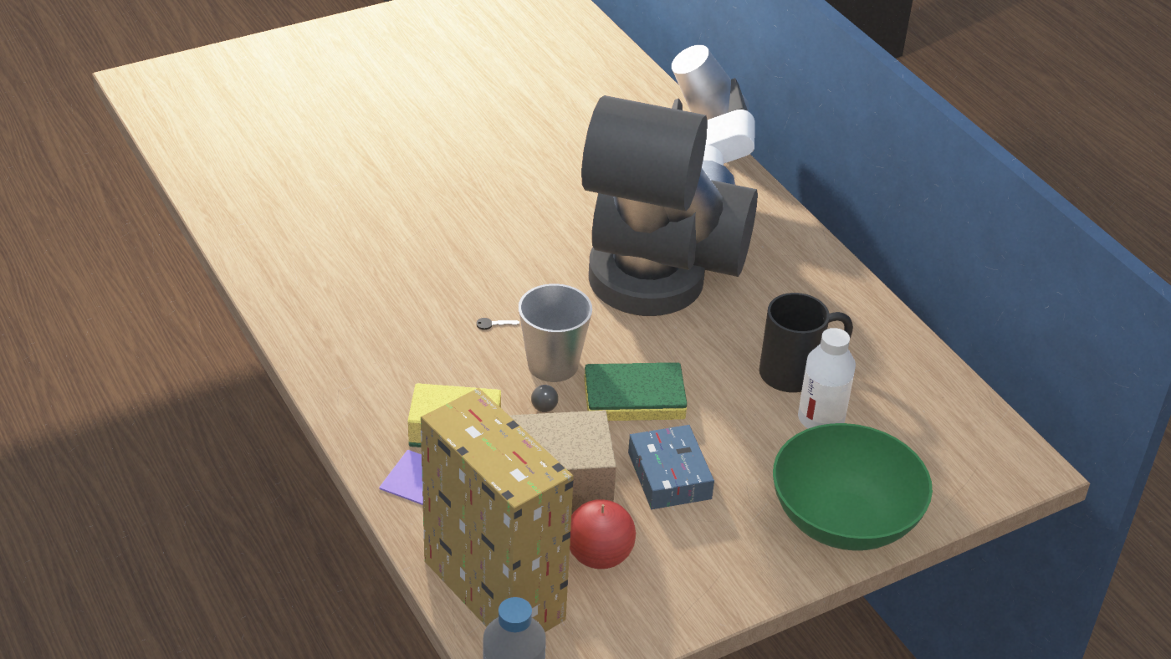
the point at (858, 441) distance to camera = 189 cm
the cup at pixel (554, 329) distance to camera = 203 cm
the mug at pixel (794, 338) distance to camera = 196 cm
the sponge at pixel (636, 390) distance to camera = 196 cm
the bowl at pixel (851, 486) distance to camera = 189 cm
the point at (134, 39) distance to camera = 360 cm
